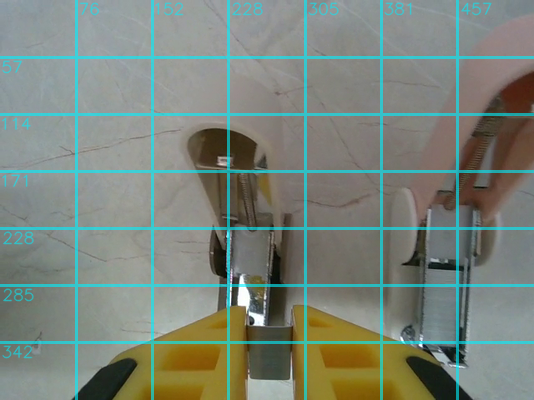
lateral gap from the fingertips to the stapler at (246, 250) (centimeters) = left: 0.7
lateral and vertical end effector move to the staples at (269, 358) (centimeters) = right: 0.0 and down: 0.9
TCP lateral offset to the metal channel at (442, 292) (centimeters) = right: 5.8
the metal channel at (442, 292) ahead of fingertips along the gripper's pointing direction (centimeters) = 1.6
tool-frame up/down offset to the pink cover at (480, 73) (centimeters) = up: 6.6
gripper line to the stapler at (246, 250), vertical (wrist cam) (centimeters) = up: 0.6
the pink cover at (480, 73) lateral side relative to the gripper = right
